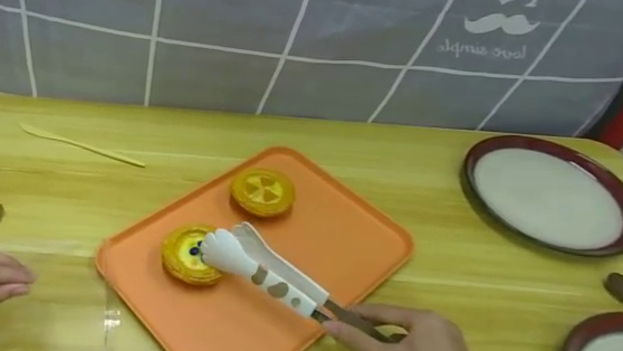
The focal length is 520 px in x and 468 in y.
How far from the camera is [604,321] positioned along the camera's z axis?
2.022 ft

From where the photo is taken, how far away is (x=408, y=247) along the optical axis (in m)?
0.620

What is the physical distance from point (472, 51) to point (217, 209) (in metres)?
0.369

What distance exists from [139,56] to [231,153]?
0.179 m

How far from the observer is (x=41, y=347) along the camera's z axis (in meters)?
0.449

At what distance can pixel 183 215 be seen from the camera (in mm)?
570

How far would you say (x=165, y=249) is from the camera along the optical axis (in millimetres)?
516

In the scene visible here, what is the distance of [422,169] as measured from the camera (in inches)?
27.91

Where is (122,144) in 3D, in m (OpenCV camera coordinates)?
(-0.240, -0.043, 0.634)

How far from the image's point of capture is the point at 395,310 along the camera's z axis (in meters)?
0.476

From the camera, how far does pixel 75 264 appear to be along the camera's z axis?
1.676 ft

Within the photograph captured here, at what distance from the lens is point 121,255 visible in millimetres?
525

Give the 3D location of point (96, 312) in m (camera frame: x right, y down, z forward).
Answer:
(-0.205, 0.149, 0.483)

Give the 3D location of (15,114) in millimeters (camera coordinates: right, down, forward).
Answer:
(-390, -88, 625)

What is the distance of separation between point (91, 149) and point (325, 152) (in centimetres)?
30.1

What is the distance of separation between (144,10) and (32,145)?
0.790 ft
